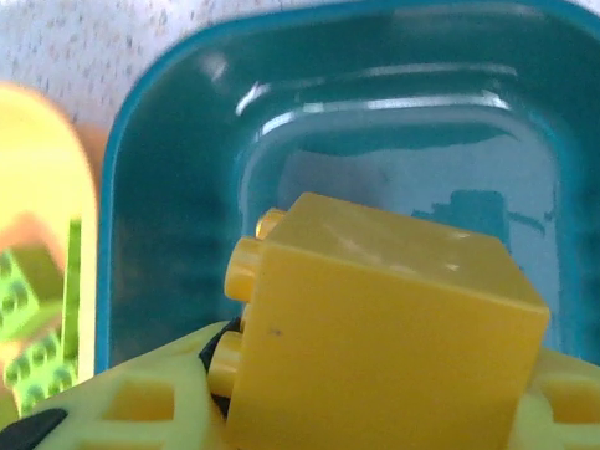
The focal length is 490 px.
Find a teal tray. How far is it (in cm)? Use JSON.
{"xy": [492, 110], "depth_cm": 18.5}
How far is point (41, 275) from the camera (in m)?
0.217
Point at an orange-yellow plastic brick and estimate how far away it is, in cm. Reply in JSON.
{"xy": [384, 352], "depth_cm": 6.2}
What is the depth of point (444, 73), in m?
0.179
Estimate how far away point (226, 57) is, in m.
0.156
